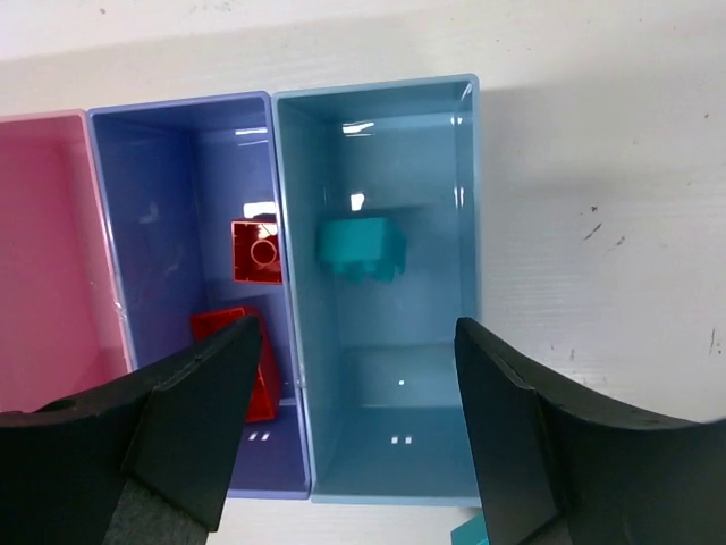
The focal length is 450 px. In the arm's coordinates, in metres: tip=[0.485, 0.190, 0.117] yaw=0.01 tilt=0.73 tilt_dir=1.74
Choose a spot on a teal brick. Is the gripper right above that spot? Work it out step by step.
Teal brick: at (361, 248)
Going straight down, the gripper lands at: (383, 284)
Error right in the image ≈ -0.008 m
Error up in the image ≈ 0.021 m
Image right, in the arm's axes = (cos(yaw), sin(yaw)) = (cos(0.01), sin(0.01)) = (1.000, 0.010)
Image up, in the arm's axes = (-sin(yaw), cos(yaw)) = (-0.010, 1.000)
Move = error right × image right + error up × image up = -0.008 × (1.000, 0.010) + 0.021 × (-0.010, 1.000) = (-0.008, 0.021) m
New position = tip + move = (0.485, 0.190) + (-0.008, 0.021) = (0.477, 0.211) m
Distance to move = √((-0.008)² + 0.021²) = 0.022 m
Lined up (within 0.02 m)? 0.022 ≥ 0.02, so no
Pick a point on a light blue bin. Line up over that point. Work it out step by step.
Light blue bin: at (357, 420)
Going straight down, the gripper lands at: (383, 284)
Error right in the image ≈ -0.015 m
Error up in the image ≈ -0.077 m
Image right, in the arm's axes = (cos(yaw), sin(yaw)) = (cos(0.01), sin(0.01)) = (1.000, 0.010)
Image up, in the arm's axes = (-sin(yaw), cos(yaw)) = (-0.010, 1.000)
Move = error right × image right + error up × image up = -0.015 × (1.000, 0.010) + (-0.077) × (-0.010, 1.000) = (-0.014, -0.077) m
New position = tip + move = (0.485, 0.190) + (-0.014, -0.077) = (0.471, 0.113) m
Distance to move = √((-0.014)² + (-0.077)²) = 0.078 m
Lined up already (within 0.02 m)? 0.078 ≥ 0.02, so no
